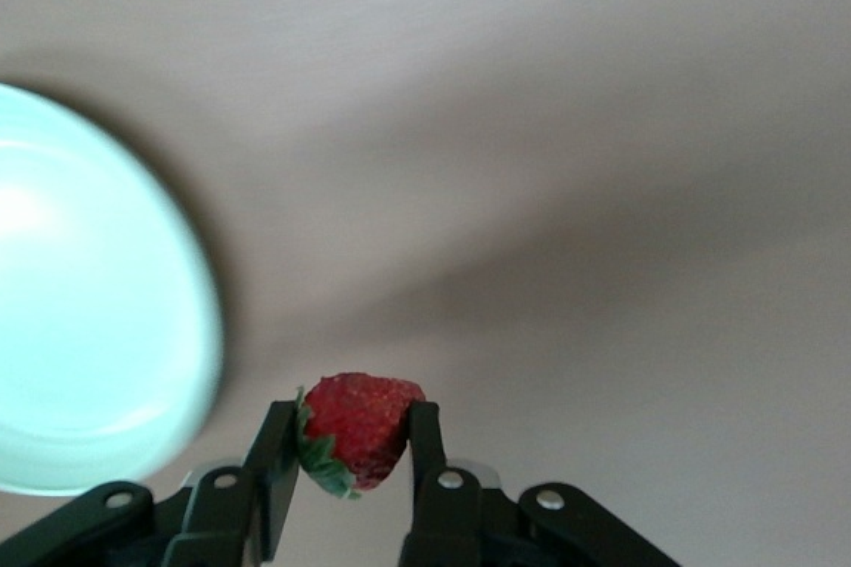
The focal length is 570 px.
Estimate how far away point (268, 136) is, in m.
0.234
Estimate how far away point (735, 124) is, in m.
0.210
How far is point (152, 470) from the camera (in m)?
0.273
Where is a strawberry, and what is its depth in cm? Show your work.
Position in the image: (356, 425)
Endpoints: (343, 496), (364, 374)
Apparent size = √((364 − 343)² + (496 − 374)²) = 124 px
True size ≈ 3.1 cm
Distance from the camera = focal length × true size / apparent size = 570 × 3.1 / 124 = 14.2 cm
